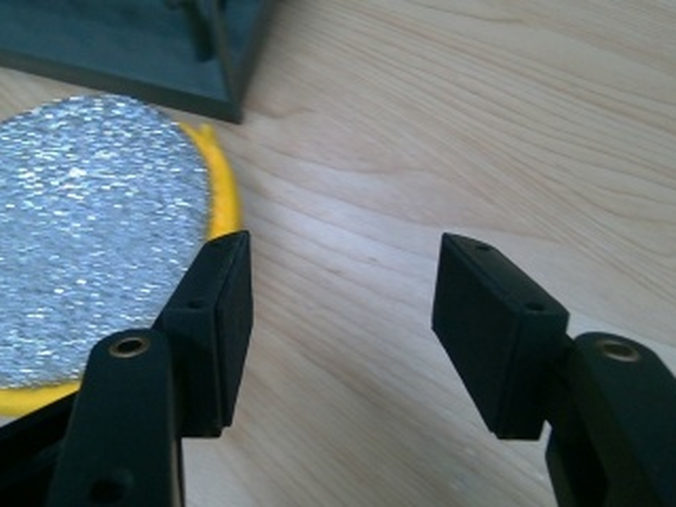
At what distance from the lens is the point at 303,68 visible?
8.05 inches

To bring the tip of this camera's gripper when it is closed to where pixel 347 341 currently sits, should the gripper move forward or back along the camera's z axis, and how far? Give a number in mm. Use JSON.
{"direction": "forward", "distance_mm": 42}

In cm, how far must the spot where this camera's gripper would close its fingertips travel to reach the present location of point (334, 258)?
5.4

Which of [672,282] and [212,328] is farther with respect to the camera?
[672,282]

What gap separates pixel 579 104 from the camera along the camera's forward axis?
0.631 ft

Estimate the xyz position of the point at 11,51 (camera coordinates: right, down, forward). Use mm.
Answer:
(-152, -94, 203)

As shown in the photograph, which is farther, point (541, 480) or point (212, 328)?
point (541, 480)

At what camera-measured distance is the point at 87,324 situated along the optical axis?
0.431 ft

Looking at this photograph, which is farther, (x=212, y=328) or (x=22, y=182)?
(x=22, y=182)

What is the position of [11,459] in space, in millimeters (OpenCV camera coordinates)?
(-45, 28, 59)

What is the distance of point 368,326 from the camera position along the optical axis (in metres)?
0.16

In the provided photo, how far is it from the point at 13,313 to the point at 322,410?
0.325ft

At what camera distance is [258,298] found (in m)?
0.16

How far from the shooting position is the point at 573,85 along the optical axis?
19.7 centimetres

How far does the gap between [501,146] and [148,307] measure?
14.3 centimetres

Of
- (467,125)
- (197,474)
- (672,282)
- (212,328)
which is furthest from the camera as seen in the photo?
(467,125)

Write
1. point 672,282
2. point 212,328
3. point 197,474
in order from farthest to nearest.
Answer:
point 672,282, point 197,474, point 212,328

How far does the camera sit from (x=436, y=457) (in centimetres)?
14.1

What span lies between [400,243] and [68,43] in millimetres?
177

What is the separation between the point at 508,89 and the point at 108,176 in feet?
0.53

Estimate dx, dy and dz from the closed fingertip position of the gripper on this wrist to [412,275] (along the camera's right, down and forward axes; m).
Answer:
(0.025, 0.001, 0.051)

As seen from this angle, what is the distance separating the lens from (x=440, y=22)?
21.4 cm

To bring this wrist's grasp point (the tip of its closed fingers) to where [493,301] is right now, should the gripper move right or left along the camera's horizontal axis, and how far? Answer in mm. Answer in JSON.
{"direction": "right", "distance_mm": 25}

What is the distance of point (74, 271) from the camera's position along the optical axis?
0.450ft

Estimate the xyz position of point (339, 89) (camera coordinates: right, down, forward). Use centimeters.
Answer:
(0.0, -7.1, 19.9)

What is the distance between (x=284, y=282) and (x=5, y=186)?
0.332ft

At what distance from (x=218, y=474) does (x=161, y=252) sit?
7.1cm
